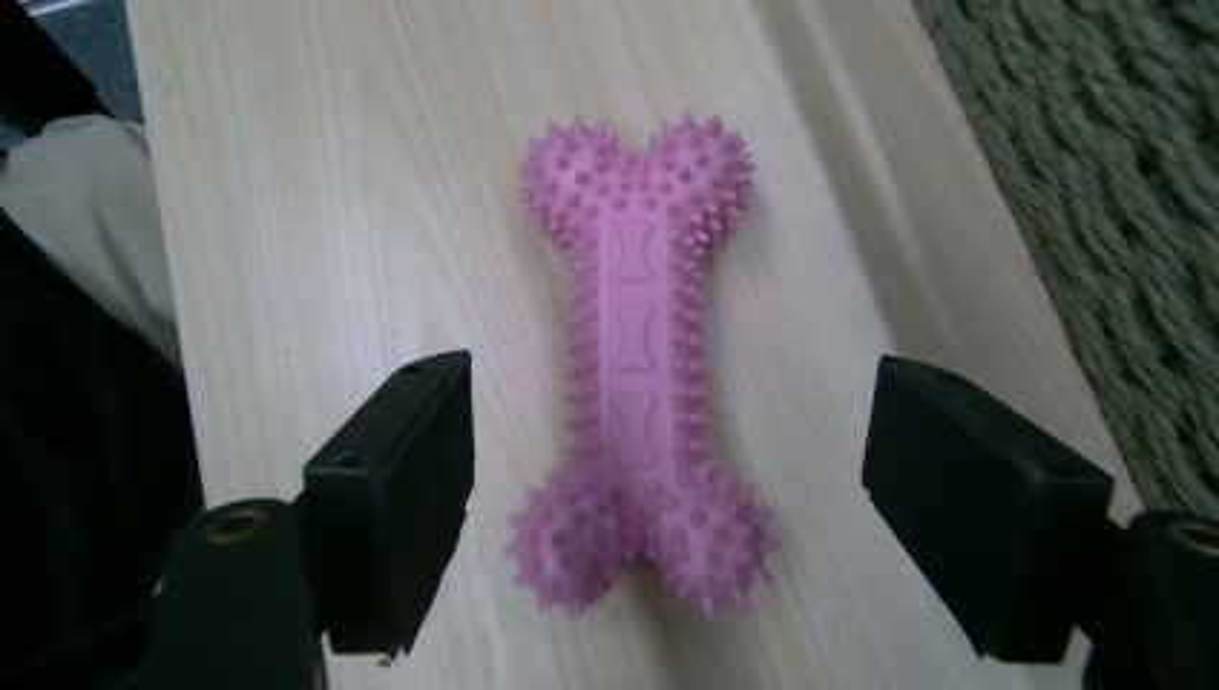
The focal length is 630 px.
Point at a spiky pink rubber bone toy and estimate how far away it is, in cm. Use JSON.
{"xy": [642, 498], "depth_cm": 13.1}
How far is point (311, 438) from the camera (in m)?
0.165
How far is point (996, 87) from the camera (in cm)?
16.2
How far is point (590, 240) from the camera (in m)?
0.149
